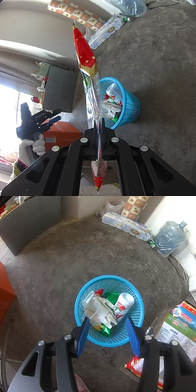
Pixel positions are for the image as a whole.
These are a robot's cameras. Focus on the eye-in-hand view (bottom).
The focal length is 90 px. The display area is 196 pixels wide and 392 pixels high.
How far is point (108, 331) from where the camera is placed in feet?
1.10

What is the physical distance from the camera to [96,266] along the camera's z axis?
0.58 metres

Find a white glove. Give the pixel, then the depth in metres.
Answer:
(100, 309), 0.354 metres

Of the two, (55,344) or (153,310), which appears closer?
(55,344)

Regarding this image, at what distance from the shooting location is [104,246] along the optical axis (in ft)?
2.10

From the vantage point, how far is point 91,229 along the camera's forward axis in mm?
682

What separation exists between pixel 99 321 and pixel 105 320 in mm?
24

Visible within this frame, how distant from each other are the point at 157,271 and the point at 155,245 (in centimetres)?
31.6

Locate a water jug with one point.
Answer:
(169, 237)

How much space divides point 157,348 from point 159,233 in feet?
3.44

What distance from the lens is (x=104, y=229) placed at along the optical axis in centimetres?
70.6

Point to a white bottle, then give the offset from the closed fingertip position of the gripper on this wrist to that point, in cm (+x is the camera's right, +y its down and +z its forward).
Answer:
(124, 304), offset (8.4, -0.3, 20.2)

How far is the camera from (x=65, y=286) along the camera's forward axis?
0.52 meters

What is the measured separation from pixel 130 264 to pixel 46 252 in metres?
0.62

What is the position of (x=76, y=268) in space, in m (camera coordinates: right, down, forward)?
(-0.135, -0.159, 0.557)

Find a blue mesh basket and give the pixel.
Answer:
(138,307)

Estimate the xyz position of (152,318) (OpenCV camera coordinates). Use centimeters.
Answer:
(38.1, 16.8, 55.0)

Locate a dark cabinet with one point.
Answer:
[28,221]

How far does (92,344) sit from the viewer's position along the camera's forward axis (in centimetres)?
45.4

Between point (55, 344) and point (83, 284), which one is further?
point (83, 284)

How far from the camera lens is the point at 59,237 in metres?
0.61

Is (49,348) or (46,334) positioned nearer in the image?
(49,348)
